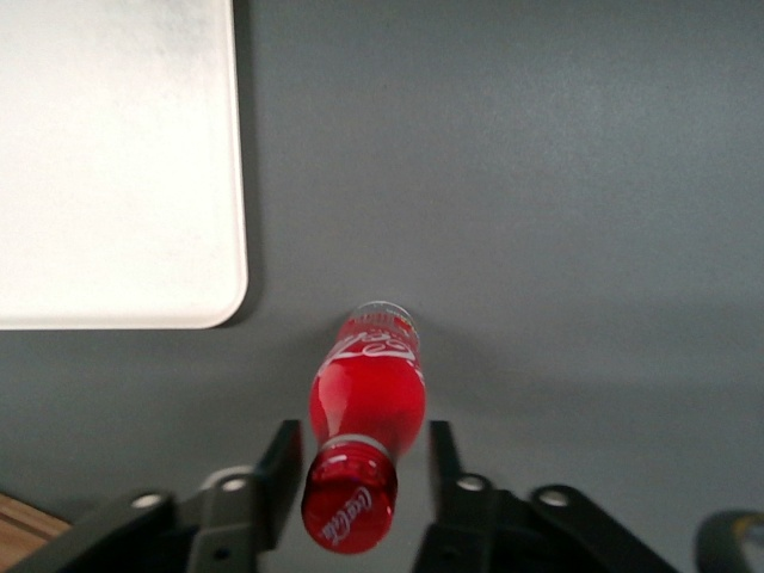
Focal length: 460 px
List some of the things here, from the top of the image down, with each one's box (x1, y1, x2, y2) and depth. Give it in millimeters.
white plastic tray: [0, 0, 247, 329]; 294 mm
red Coca-Cola bottle: [302, 302, 425, 554]; 173 mm

